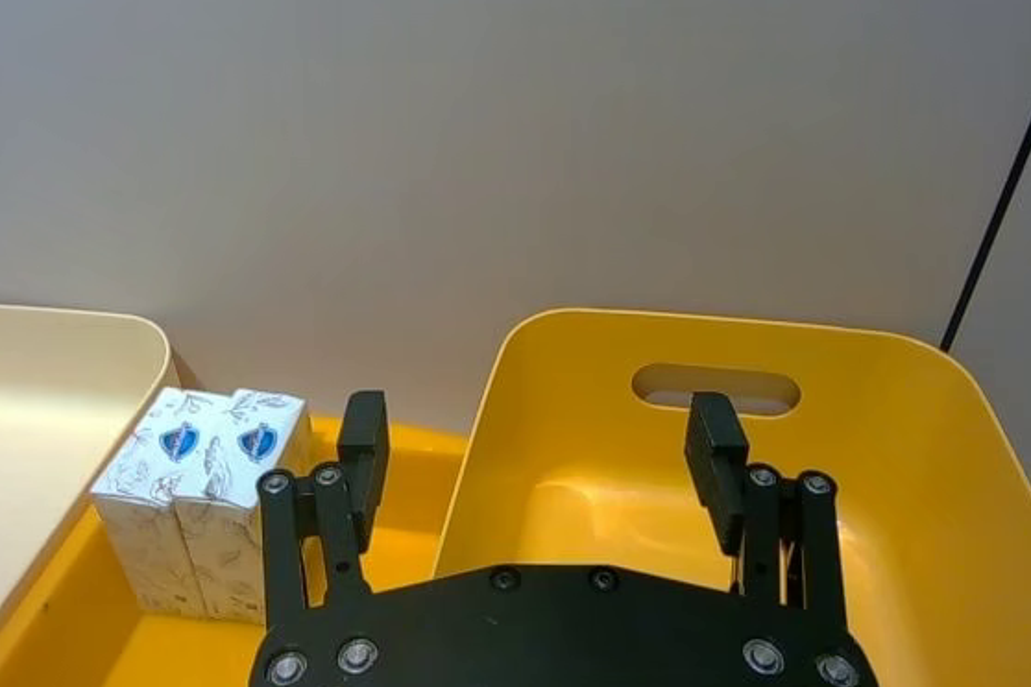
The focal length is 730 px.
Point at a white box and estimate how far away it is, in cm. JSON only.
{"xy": [263, 431], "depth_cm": 31.6}
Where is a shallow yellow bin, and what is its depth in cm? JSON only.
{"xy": [965, 612], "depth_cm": 28.3}
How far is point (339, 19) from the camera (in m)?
0.288
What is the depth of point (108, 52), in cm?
32.0
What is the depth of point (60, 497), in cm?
42.0
